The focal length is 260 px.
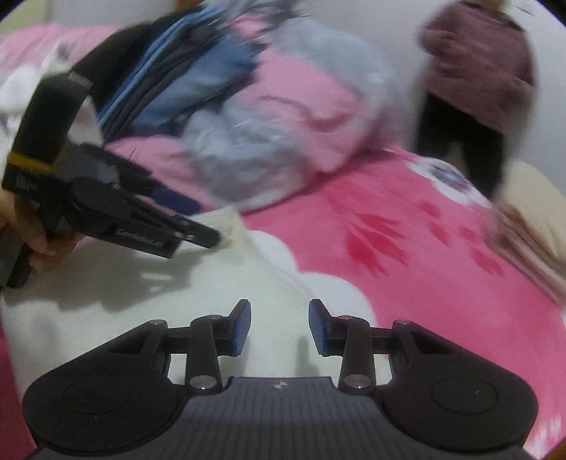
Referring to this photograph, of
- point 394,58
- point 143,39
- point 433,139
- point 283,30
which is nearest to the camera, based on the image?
point 143,39

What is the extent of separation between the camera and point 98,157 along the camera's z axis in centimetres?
18.7

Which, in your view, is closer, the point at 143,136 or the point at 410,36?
the point at 143,136

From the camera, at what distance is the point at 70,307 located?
18.0 cm

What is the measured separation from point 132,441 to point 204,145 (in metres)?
0.310

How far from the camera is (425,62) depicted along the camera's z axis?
0.964 metres

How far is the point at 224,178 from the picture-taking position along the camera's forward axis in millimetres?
307

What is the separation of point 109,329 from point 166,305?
55 mm

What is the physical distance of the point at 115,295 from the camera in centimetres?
19.7

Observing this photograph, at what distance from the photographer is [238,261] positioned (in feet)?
0.830

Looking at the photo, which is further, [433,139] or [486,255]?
[433,139]

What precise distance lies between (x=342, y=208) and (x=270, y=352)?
0.862 ft

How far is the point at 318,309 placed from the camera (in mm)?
112

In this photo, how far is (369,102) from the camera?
16.07 inches

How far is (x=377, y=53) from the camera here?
0.448 m

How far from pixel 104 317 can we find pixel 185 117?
27.8cm

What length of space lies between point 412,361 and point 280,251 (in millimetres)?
249

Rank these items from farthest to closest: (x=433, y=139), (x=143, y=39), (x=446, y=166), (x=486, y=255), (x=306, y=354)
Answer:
(x=433, y=139) → (x=446, y=166) → (x=486, y=255) → (x=143, y=39) → (x=306, y=354)

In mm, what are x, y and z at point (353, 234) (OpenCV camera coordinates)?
(99, -12, 348)

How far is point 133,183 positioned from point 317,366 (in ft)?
0.728

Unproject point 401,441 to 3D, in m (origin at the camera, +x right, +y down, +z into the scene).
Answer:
(0.023, 0.038, 0.036)

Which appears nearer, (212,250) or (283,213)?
(212,250)

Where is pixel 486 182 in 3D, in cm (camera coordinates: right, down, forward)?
(80.7, -23.8, 78.3)
